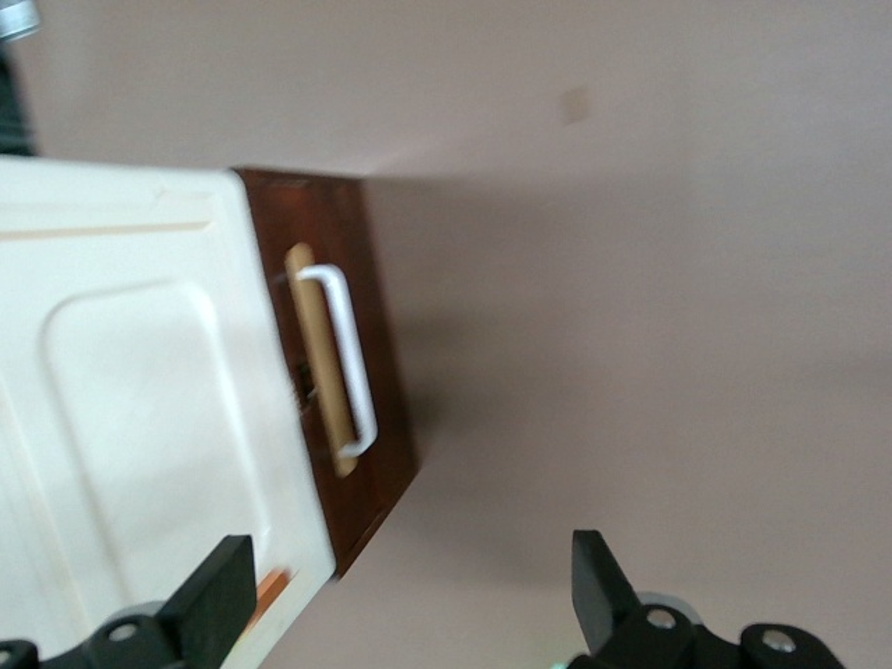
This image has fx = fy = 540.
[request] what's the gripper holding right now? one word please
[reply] nothing
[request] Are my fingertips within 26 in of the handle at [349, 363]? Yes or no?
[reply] Yes.
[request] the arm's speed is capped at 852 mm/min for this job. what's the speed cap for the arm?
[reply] 852 mm/min
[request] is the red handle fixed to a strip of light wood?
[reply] the handle is on a light wood strip, but it's white, not red.
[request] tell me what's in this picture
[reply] a tilted, slightly blurry view of a white panel with a dark brown wooden side that has a white handle on it, against a plain pale surface, with two black gripper fingers at the bottom.
